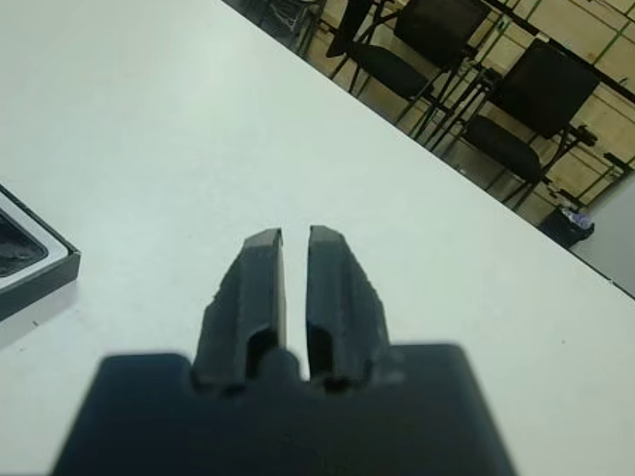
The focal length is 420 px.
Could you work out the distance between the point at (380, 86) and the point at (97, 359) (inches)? approx 102.9 in
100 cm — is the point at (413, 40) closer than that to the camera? no
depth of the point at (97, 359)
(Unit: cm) I'd estimate 19.9 cm.
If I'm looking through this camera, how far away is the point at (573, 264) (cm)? Maybe 58.3 cm.
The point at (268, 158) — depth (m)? Approximately 0.411 m.
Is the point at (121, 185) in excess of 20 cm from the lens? yes
